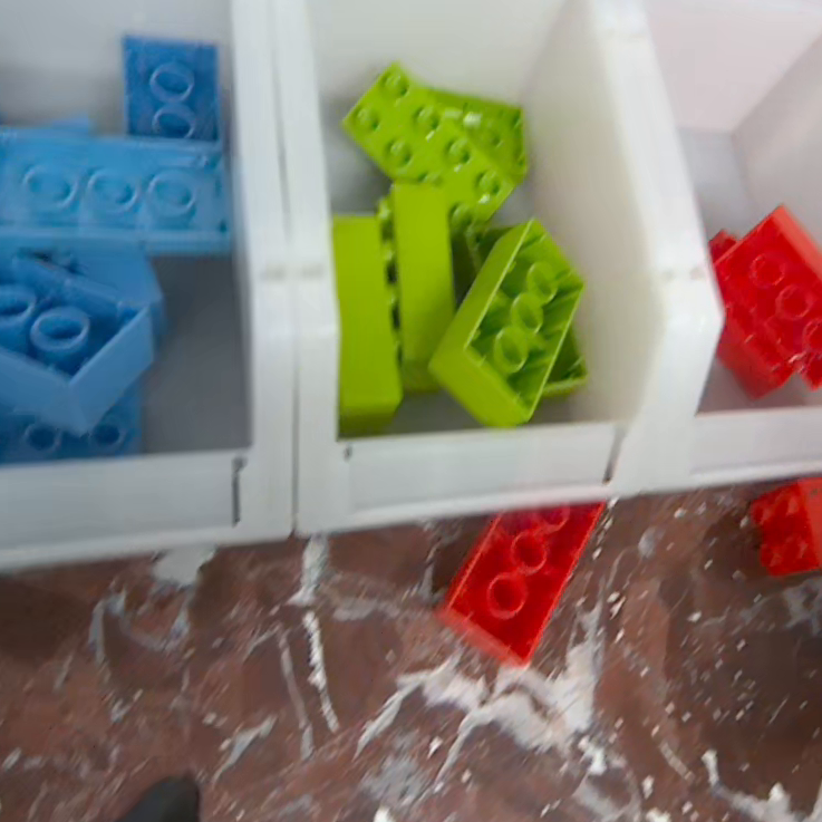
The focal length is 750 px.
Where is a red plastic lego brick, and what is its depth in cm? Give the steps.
Position in the image: (512, 580)
Edge pixels: (477, 545), (564, 588)
Size in the image = √((564 − 477)² + (588 − 545)²) = 97 px
Real size ≈ 3.3 cm
Depth = focal length × real size ÷ size in the image = 750 × 3.3 ÷ 97 = 25.5 cm
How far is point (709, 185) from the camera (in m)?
0.366
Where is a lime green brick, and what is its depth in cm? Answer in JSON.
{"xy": [512, 320], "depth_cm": 24.5}
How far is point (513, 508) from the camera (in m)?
0.251
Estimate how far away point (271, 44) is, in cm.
21.5
